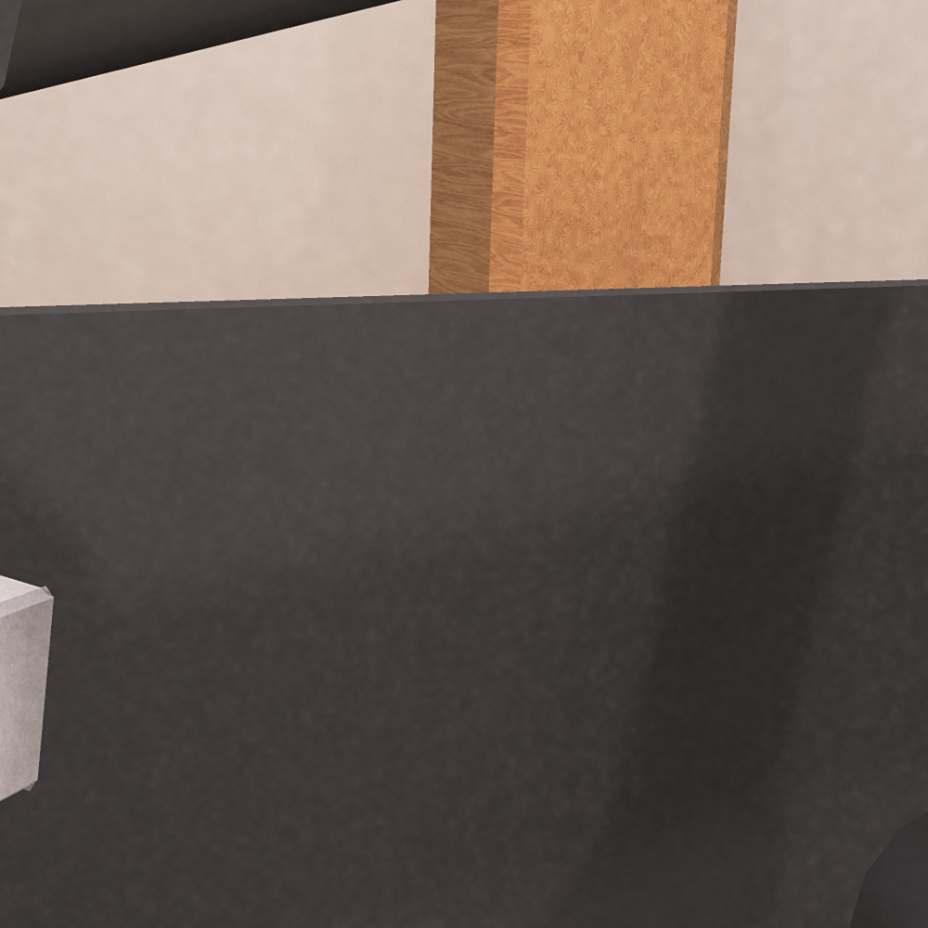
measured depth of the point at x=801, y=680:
81 cm
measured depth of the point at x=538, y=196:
207 cm
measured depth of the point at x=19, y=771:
44 cm
